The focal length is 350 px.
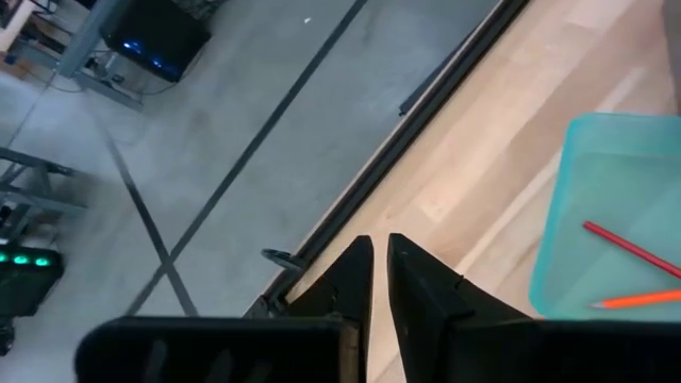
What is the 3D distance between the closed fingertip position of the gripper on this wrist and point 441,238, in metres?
0.33

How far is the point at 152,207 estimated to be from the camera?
2.24 metres

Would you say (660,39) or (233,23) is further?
(233,23)

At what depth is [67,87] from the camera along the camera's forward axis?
3587mm

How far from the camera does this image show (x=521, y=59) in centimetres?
43.1

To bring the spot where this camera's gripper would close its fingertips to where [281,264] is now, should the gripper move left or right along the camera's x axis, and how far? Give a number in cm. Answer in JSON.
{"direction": "left", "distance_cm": 9.8}

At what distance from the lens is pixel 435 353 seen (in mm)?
64

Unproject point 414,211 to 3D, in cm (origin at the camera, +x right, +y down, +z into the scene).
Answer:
(9.1, 2.1, 44.3)

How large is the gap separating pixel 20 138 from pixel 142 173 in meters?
2.63

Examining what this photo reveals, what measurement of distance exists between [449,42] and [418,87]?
0.799ft

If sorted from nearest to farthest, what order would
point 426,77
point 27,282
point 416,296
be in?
point 416,296
point 426,77
point 27,282

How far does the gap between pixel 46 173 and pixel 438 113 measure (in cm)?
353.2

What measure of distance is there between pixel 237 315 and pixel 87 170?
87.29 inches

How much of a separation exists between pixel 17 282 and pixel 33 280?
0.08 metres

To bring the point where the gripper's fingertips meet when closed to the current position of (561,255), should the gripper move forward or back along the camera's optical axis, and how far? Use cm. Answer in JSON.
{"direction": "forward", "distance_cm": 23.8}

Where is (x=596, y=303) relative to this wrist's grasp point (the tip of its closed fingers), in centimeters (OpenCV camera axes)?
(22.9, 8.4, 21.3)

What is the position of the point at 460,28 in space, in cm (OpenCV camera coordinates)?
(50.8, -72.8, 149.2)

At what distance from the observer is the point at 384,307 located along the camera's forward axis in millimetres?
429

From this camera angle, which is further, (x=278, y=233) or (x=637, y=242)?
(x=278, y=233)

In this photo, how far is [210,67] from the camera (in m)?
2.40

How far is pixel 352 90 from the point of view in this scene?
1682mm

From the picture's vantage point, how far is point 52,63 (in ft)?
7.59

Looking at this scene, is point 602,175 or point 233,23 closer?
point 602,175

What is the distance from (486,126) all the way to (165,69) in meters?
2.60

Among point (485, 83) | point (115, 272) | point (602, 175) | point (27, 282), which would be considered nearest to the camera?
point (602, 175)

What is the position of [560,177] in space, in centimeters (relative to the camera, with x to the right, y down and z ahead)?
(22.0, -1.8, 34.7)

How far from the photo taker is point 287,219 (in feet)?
5.37
